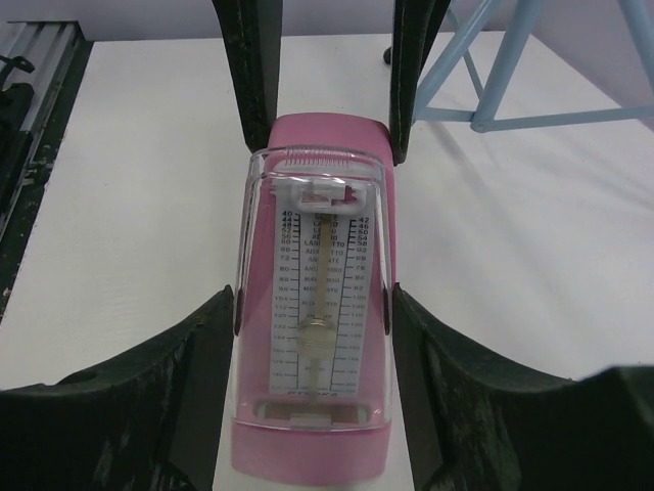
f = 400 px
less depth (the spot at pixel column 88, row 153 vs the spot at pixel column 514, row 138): the spot at pixel column 88, row 153
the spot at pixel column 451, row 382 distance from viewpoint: 72mm
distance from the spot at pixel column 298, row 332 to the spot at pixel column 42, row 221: 329mm
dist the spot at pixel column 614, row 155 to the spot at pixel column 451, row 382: 525mm
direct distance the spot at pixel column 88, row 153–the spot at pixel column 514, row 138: 480mm
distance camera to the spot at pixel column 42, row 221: 352mm
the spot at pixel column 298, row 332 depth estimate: 138mm
